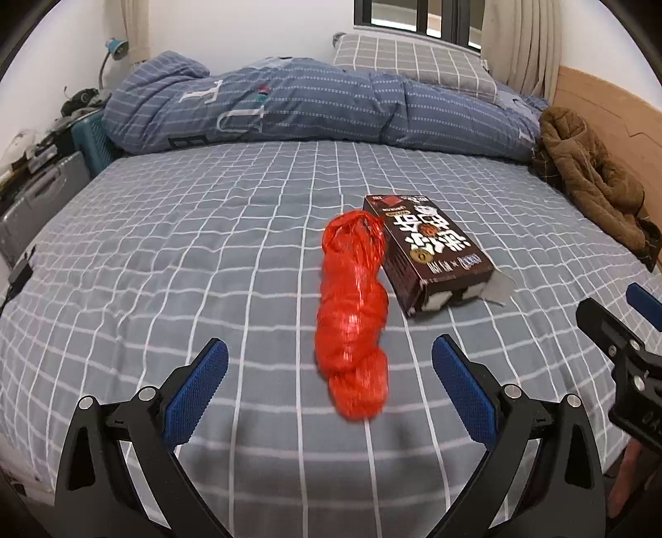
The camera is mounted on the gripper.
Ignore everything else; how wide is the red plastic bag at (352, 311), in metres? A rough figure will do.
Approximately 0.05 m.
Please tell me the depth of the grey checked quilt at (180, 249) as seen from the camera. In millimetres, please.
289 mm from the camera.
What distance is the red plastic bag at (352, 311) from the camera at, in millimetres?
Roughly 176 mm.
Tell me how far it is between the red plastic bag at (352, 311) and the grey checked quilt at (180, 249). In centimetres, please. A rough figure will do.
Straight line: 24 cm.
